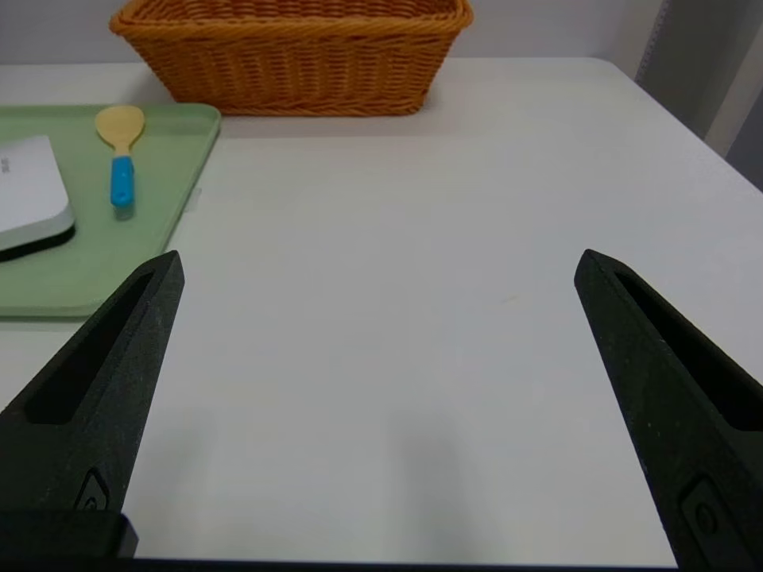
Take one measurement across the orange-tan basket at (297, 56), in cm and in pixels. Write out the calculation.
True span ~ 24.6 cm
Edge pixels: (142, 58), (444, 58)
Apparent span = 444 - 142 = 302 px
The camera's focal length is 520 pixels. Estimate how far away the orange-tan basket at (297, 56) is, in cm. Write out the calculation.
Distance from the camera = focal length * true span / apparent span = 520 * 24.6 / 302 = 42.4 cm
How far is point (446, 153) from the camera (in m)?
0.406
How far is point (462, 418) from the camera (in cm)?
22.4
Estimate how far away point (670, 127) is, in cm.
43.7
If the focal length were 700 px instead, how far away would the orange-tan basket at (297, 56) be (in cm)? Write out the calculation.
Distance from the camera = focal length * true span / apparent span = 700 * 24.6 / 302 = 57.0 cm
